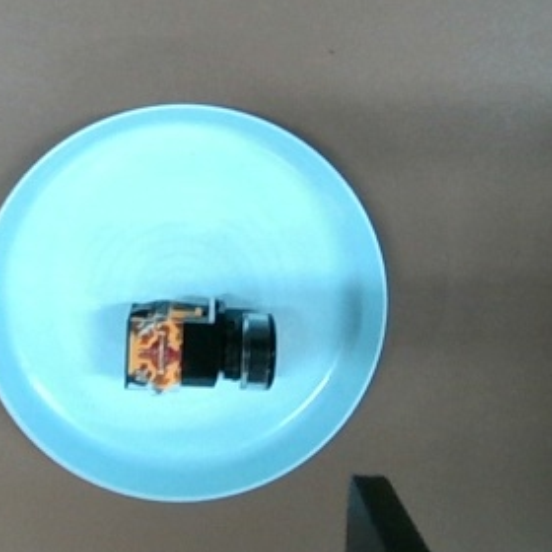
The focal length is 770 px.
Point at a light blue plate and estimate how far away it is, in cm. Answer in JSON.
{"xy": [184, 200], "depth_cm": 35.3}
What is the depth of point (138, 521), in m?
0.384
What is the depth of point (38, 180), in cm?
33.9
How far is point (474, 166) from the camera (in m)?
0.354
